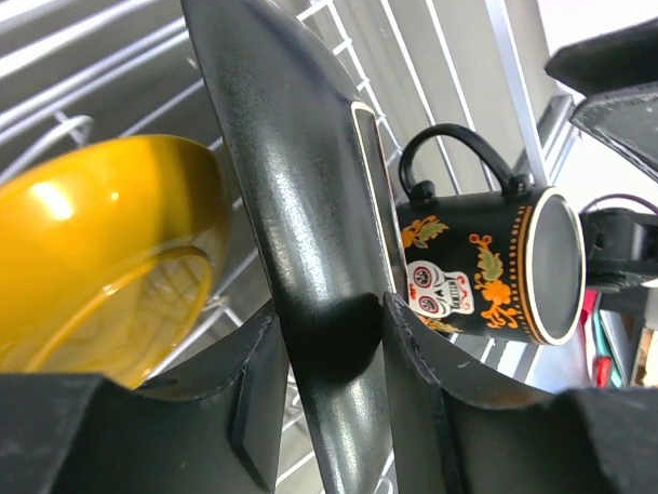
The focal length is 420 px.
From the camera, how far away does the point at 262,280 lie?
0.894 feet

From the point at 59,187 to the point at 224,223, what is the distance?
0.072 metres

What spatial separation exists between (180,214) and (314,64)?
0.062 m

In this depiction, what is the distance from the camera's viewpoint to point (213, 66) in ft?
0.341

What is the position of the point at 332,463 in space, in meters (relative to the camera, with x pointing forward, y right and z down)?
(0.127, 0.001, 0.066)

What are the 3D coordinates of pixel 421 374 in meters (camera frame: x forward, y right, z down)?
(0.080, 0.018, 0.024)

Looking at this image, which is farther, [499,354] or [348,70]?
[499,354]

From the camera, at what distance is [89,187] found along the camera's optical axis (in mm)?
102

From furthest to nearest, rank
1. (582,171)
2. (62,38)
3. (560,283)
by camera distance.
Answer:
1. (582,171)
2. (560,283)
3. (62,38)

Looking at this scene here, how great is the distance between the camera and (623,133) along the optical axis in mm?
179

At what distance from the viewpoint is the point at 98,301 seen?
0.368 ft

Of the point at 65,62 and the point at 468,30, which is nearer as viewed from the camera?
the point at 65,62

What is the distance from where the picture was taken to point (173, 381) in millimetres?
74

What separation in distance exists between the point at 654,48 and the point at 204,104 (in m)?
0.229

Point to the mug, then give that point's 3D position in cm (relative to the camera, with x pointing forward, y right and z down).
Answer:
(489, 270), at (25.0, 9.6, 1.4)

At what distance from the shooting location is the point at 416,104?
0.386m

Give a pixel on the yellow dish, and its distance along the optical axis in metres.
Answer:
(90,249), 0.105 metres

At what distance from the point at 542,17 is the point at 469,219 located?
504mm

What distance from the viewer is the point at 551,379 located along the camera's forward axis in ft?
2.137
